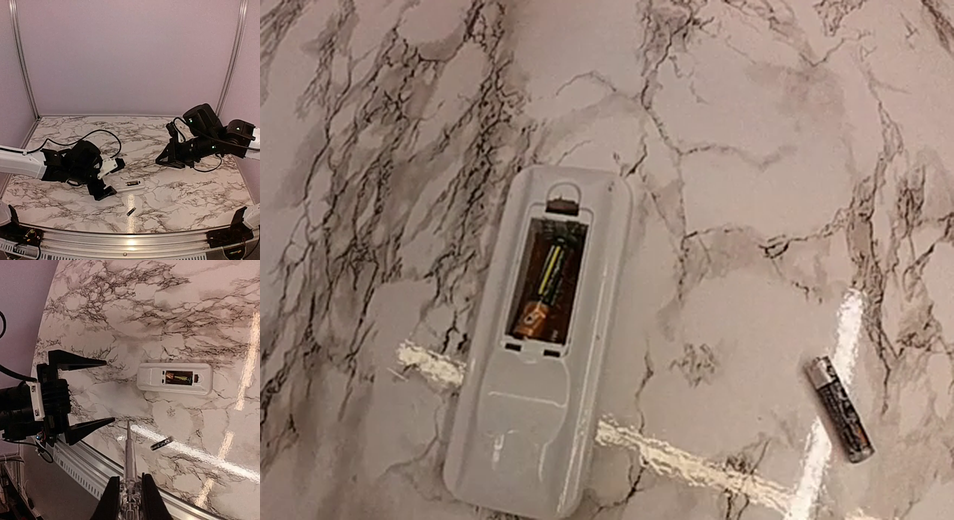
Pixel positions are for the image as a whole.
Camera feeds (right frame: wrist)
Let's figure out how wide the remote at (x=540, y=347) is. Best guess: 0.048 meters.
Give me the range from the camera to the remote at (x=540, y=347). Somewhere near 0.170 meters.
